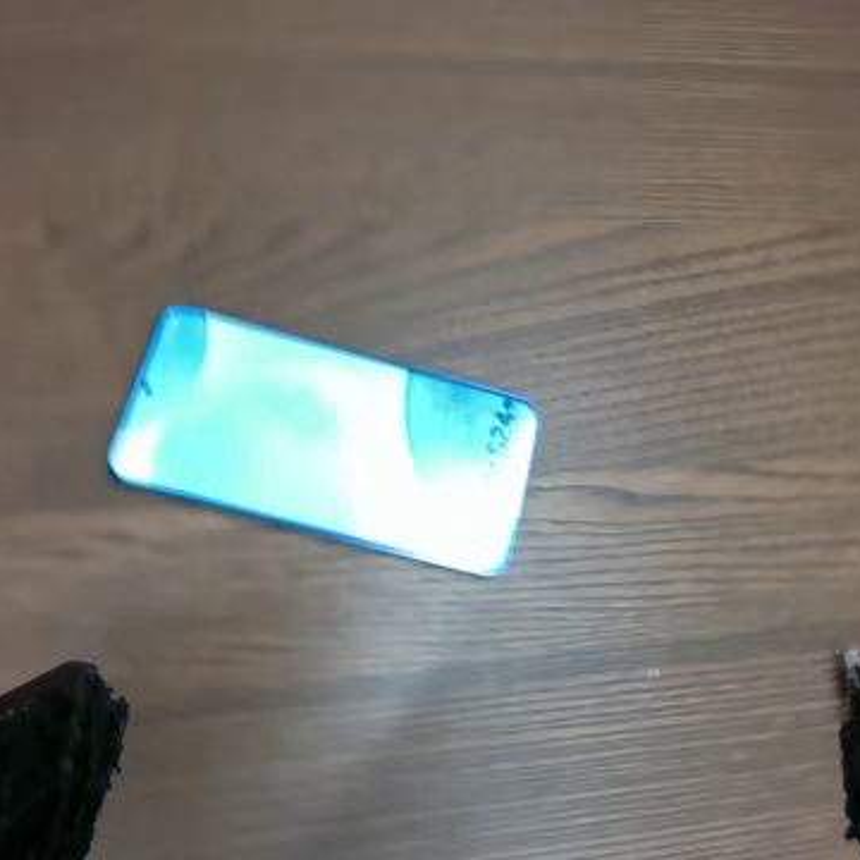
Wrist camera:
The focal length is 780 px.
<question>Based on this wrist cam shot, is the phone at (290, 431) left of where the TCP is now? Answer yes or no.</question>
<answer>yes</answer>
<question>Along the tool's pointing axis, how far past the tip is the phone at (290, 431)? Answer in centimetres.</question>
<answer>20.2</answer>
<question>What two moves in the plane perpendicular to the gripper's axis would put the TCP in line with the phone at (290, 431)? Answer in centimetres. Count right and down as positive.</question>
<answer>[-7.9, 6.2]</answer>
